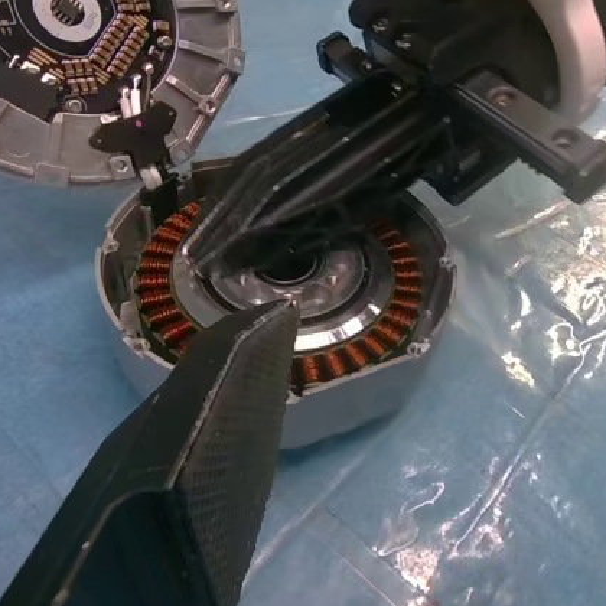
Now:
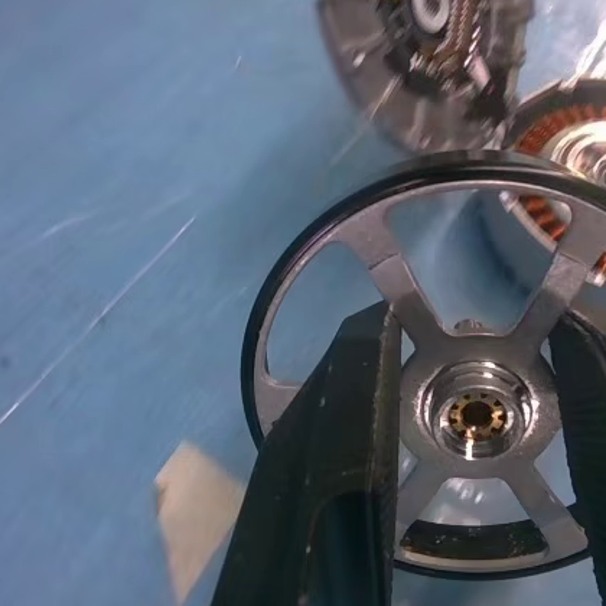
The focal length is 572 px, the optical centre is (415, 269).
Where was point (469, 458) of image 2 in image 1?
out of view
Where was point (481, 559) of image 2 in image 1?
out of view
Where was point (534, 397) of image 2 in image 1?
out of view
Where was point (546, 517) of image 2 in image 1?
out of view
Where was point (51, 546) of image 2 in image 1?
out of view
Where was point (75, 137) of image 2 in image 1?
out of view
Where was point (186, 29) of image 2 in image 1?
out of view
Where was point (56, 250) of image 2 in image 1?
out of view
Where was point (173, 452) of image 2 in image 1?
out of view
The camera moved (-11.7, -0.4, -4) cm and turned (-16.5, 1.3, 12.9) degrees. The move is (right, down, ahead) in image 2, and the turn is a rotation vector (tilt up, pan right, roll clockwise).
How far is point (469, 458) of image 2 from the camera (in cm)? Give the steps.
Match in image 1: out of view, so can't triangulate
Depth ~ 9.8 cm
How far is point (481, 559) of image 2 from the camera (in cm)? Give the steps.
Match in image 1: out of view, so can't triangulate
Depth ~ 10.8 cm
